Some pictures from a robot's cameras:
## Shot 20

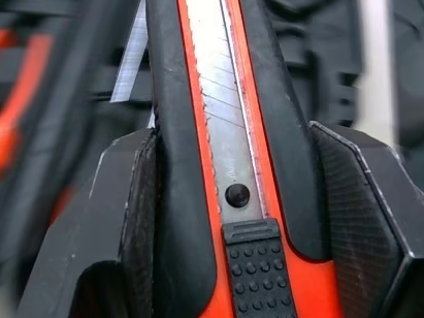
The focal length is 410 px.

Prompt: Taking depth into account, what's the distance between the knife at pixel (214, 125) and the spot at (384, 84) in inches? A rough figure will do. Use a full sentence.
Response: The vector from the knife at pixel (214, 125) to the spot at (384, 84) has a length of 8 inches.

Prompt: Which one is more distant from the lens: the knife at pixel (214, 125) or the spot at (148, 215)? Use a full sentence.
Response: Between the knife at pixel (214, 125) and the spot at (148, 215), the object deeper in the scene is the knife at pixel (214, 125).

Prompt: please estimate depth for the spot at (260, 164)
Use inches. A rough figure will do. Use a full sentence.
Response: The z-distance from the camera to the spot at (260, 164) is 3 inches.

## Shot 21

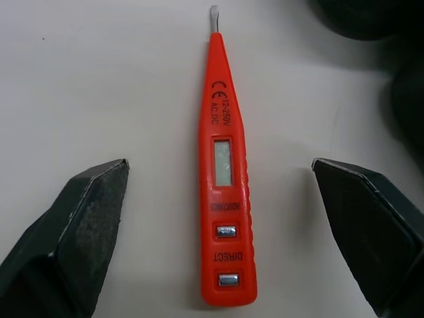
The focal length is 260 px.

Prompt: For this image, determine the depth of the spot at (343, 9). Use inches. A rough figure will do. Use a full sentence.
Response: The spot at (343, 9) sits 5 inches from the camera.

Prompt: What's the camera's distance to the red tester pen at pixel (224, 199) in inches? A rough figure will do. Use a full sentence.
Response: The depth at the red tester pen at pixel (224, 199) is 4 inches.

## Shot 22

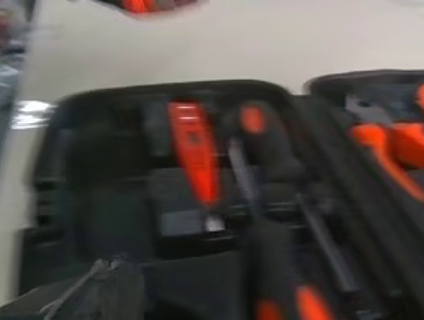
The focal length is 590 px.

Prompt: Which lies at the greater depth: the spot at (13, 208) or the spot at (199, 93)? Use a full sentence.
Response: Measured from the camera, the farther of the spot at (13, 208) and the spot at (199, 93) is the spot at (199, 93).

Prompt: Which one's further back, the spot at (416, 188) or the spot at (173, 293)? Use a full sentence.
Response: Of the spot at (416, 188) and the spot at (173, 293), the one sitting further away is the spot at (416, 188).

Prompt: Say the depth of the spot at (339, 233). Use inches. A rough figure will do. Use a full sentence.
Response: The spot at (339, 233) lies at roughly 10 inches from the camera.

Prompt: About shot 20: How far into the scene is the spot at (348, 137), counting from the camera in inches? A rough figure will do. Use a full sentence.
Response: In camera coordinates, the spot at (348, 137) has a depth of 3 inches.

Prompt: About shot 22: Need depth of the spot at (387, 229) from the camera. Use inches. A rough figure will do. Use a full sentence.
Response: The spot at (387, 229) lies at roughly 10 inches from the camera.

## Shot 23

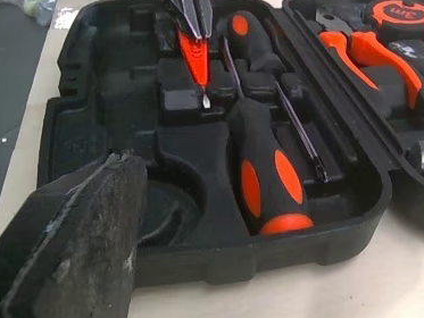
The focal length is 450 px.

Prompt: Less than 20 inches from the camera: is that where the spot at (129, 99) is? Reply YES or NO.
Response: YES.

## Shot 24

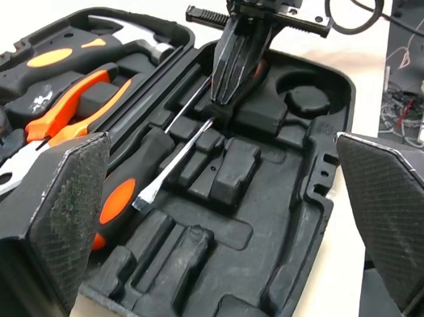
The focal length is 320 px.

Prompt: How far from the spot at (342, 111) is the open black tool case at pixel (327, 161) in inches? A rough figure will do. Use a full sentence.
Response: The open black tool case at pixel (327, 161) and the spot at (342, 111) sit about 2 inches from each other.

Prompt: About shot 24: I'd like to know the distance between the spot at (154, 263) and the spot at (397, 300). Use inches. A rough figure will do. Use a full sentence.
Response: The 3D distance between the spot at (154, 263) and the spot at (397, 300) comes to 5 inches.

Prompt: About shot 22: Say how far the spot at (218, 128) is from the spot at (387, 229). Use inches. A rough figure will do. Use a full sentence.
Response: Going straight from the spot at (218, 128) to the spot at (387, 229) covers 5 inches.

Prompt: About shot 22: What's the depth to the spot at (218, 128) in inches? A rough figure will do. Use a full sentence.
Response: The z-distance from the camera to the spot at (218, 128) is 14 inches.

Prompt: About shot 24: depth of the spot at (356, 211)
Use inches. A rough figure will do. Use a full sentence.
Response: The depth of the spot at (356, 211) is 3 inches.

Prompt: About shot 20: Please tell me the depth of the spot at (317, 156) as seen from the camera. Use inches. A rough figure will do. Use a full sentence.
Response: The camera's distance to the spot at (317, 156) comes out to 3 inches.

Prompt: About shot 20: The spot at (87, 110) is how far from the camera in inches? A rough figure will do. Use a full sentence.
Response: From where the picture was taken, the spot at (87, 110) is about 8 inches away.

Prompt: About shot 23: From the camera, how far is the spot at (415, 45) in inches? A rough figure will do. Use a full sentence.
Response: The picture puts the spot at (415, 45) at a depth of 12 inches.

